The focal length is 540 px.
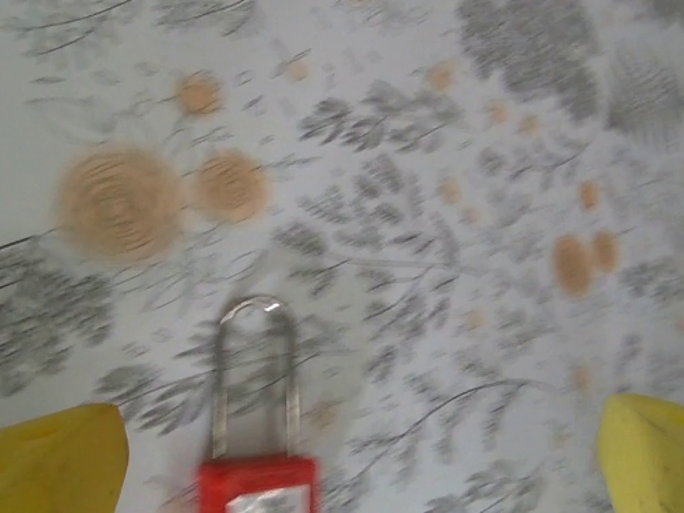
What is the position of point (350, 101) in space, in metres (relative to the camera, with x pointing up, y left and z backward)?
(0.074, -0.004, -0.251)

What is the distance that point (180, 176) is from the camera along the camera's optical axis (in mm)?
200

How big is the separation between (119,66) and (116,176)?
4.2 cm

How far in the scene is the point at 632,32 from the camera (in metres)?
0.42

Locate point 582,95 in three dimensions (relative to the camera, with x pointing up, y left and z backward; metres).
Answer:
(0.113, -0.169, -0.366)

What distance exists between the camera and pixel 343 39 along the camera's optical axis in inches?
9.98

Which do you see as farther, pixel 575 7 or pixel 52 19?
pixel 575 7

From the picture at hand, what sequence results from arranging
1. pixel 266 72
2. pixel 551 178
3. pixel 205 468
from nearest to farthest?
pixel 205 468 < pixel 266 72 < pixel 551 178

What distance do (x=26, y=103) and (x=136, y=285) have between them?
0.07 m

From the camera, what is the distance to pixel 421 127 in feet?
0.90

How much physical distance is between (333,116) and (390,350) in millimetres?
109

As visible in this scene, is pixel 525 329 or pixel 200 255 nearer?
pixel 200 255

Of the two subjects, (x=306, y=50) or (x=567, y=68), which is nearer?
(x=306, y=50)

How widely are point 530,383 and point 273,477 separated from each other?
16.5cm

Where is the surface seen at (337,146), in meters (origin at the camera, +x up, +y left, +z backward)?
(0.050, 0.002, -0.243)

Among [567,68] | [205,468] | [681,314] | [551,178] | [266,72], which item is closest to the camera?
[205,468]

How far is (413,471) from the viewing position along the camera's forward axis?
240 millimetres

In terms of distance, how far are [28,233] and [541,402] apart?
0.26 meters

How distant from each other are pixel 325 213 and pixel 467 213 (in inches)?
3.49

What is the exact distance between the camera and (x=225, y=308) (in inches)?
7.99

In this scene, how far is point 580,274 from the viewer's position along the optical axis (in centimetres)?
33.1

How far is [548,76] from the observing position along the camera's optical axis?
34.7cm

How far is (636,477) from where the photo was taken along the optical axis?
0.272 feet
